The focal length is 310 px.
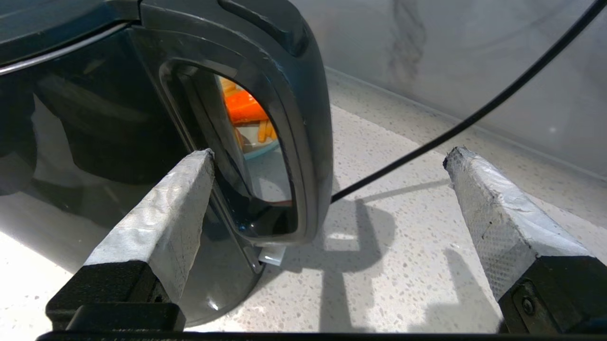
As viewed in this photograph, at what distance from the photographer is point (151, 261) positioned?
76 mm

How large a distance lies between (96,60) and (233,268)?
0.180 metres

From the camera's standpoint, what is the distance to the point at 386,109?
38.4cm

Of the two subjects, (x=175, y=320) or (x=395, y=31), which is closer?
(x=175, y=320)

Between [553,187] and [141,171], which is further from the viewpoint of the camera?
[553,187]

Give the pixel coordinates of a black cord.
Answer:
(455, 128)

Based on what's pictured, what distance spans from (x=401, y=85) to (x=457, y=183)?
0.882 ft

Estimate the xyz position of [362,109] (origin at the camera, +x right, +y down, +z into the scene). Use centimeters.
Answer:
(7.7, -8.6, 40.5)

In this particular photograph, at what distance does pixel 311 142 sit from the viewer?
118 mm

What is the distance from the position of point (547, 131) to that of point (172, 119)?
1.097 feet

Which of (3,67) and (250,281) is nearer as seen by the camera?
(3,67)

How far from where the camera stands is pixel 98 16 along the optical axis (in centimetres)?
9.4

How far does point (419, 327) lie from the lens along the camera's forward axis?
0.896ft

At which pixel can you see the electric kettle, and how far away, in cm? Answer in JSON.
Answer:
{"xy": [95, 118], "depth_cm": 11.2}

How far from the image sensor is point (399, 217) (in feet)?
1.127

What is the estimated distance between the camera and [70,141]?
115 millimetres

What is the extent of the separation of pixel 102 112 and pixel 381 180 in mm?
310

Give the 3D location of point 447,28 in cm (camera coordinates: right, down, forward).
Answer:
(13.3, -13.6, 28.1)

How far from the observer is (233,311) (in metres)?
0.292
